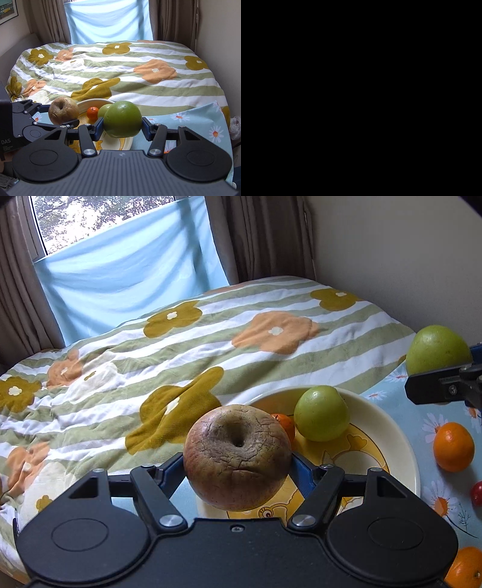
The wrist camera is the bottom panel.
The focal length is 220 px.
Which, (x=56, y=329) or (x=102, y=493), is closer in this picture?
(x=102, y=493)

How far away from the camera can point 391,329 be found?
0.57m

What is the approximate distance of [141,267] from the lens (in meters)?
1.06

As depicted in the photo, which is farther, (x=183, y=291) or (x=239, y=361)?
(x=183, y=291)

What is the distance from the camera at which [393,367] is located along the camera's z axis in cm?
49.0

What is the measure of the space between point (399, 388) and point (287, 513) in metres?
0.23

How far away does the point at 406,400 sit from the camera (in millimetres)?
235

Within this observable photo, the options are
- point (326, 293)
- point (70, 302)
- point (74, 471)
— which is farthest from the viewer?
point (70, 302)

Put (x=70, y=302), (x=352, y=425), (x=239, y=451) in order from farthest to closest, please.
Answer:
1. (x=70, y=302)
2. (x=352, y=425)
3. (x=239, y=451)

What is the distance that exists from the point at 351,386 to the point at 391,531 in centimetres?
50.7

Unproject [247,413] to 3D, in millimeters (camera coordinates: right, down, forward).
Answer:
(6, 5, 136)

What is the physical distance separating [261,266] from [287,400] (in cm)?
125.0

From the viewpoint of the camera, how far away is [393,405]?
9.26 inches

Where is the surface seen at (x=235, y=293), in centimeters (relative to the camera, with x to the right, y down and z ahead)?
(-0.9, -50.8, 93.8)

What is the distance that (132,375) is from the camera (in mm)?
696

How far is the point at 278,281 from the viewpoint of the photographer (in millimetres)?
1048

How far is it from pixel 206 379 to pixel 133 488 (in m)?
0.50

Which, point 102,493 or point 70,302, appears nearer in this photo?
point 102,493

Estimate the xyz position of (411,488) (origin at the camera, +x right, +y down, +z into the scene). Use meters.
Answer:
(0.150, 0.072, 0.140)

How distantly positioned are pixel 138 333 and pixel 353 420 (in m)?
0.89

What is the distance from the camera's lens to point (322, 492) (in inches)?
3.01

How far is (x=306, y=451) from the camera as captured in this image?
21.3 cm

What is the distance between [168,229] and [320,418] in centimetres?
136.8
